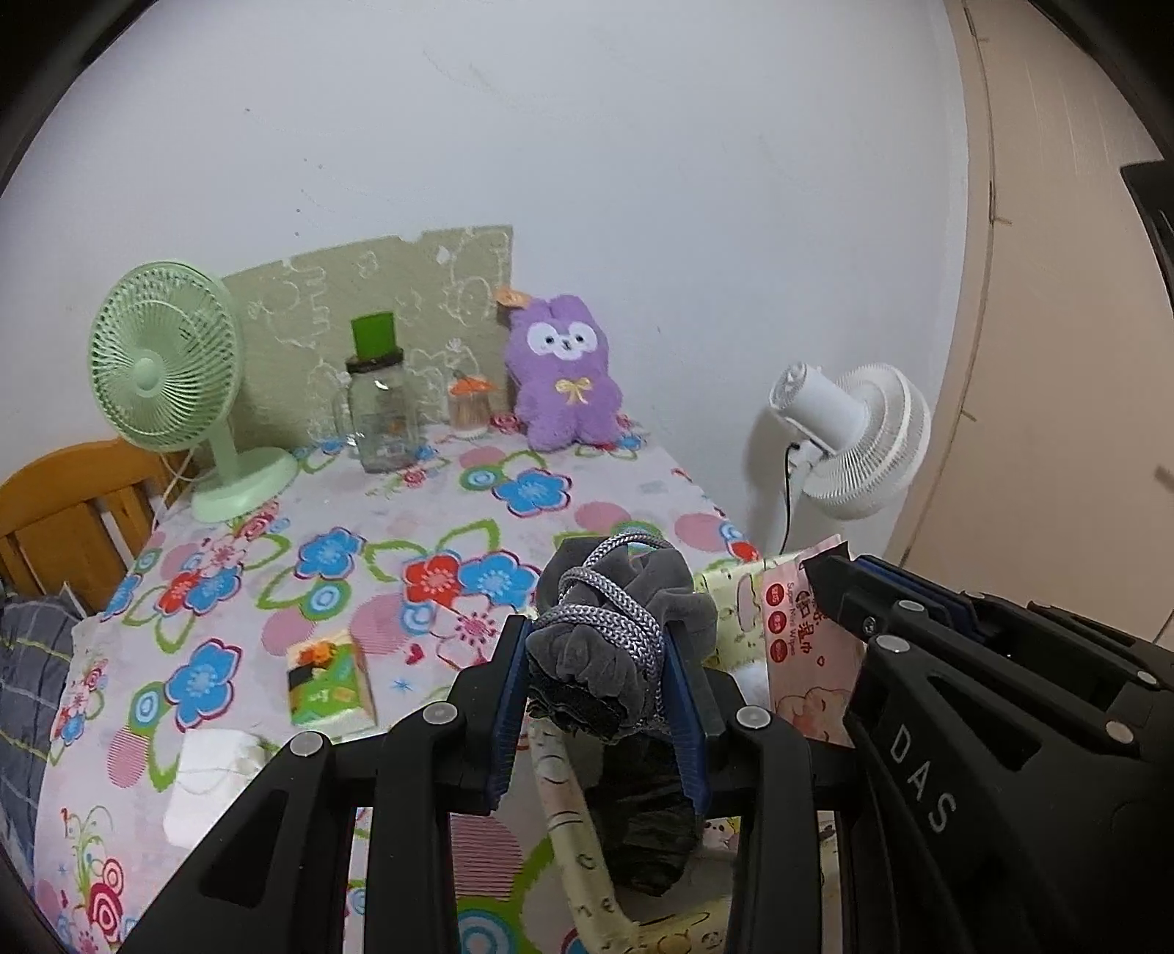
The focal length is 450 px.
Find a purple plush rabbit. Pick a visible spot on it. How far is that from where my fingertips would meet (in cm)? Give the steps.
Where the fingertips would meet: pixel (591, 631), depth ≈ 13.1 cm
Purple plush rabbit: pixel (556, 349), depth ≈ 53.8 cm
Ahead = object depth - fingertip depth = 53.8 - 13.1 = 40.7 cm
Right of the fingertips ≈ -4.4 cm
Down from the fingertips ≈ -23.9 cm
Straight-line distance = √(ahead² + right² + down²) = √(40.7² + (-4.4)² + (-23.9)²) = 47.4 cm
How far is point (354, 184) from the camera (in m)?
0.42
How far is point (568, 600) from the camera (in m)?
0.12
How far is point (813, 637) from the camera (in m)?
0.14
